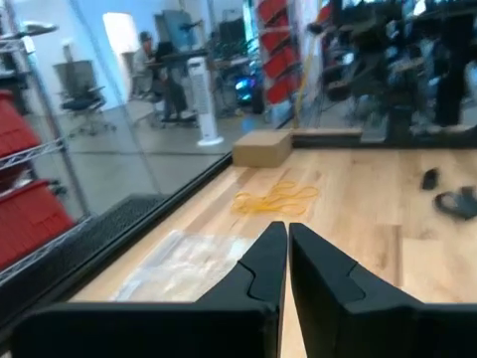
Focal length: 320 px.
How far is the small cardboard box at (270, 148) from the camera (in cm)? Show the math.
Physical span ~ 13.4 cm
Opposite edges: (232, 150), (291, 148)
Span in the image = sqrt((291 - 232)**2 + (150 - 148)**2) = 59 px
Depth = focal length * physical span / span in the image = 320 * 13.4 / 59 = 72.7 cm
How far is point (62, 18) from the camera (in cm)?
407.6
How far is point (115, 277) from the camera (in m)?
0.403
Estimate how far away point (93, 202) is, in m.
2.619
